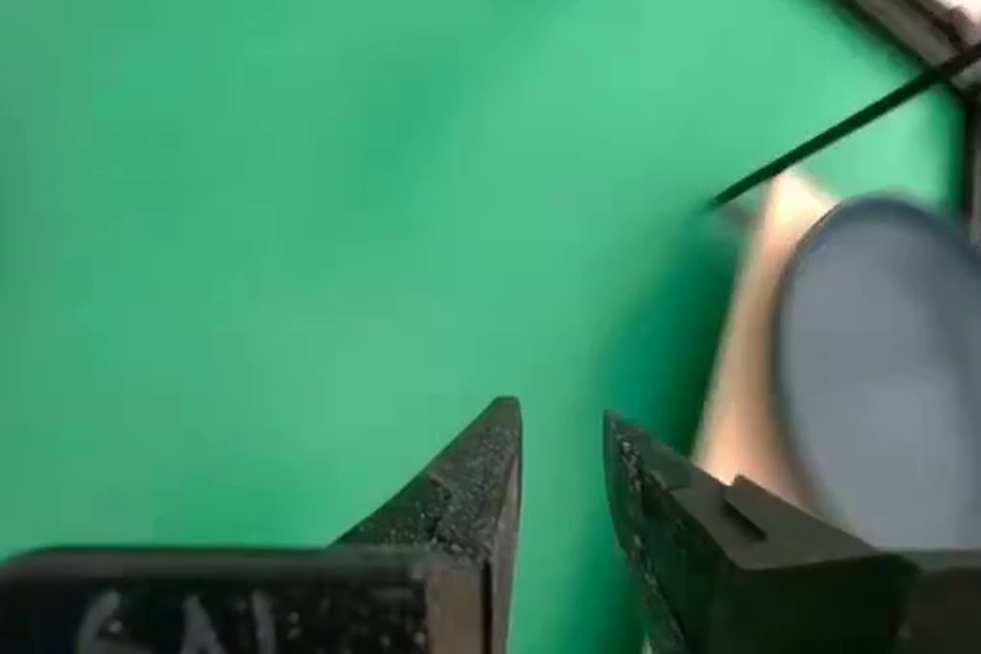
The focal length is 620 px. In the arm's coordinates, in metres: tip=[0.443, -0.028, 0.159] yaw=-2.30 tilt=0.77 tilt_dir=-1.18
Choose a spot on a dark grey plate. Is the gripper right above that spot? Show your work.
Dark grey plate: at (920, 414)
Going straight down, the gripper lands at: (366, 471)
Offset right in the image ≈ 0.277 m
Offset up in the image ≈ 0.034 m
Image right, in the arm's axes = (cos(yaw), sin(yaw)) = (cos(-2.30), sin(-2.30)) = (-0.666, -0.746)
Image up, in the arm's axes = (-sin(yaw), cos(yaw)) = (0.746, -0.666)
Move = offset right × image right + offset up × image up = 0.277 × (-0.666, -0.746) + 0.034 × (0.746, -0.666) = (-0.159, -0.229) m
Goal = tip + move = (0.443, -0.028) + (-0.159, -0.229) = (0.284, -0.257) m
Length of the move = √((-0.159)² + (-0.229)²) = 0.279 m
Lined up (within 0.02 m)? 0.279 ≥ 0.02, so no
